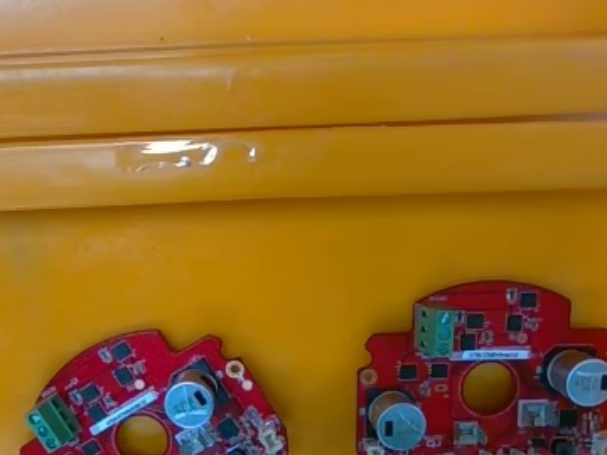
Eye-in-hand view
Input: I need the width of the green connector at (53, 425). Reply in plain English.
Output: The estimated width of the green connector at (53, 425) is 1.4 cm.
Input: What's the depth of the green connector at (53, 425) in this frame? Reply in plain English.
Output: From where the picture was taken, the green connector at (53, 425) is about 22.4 cm away.
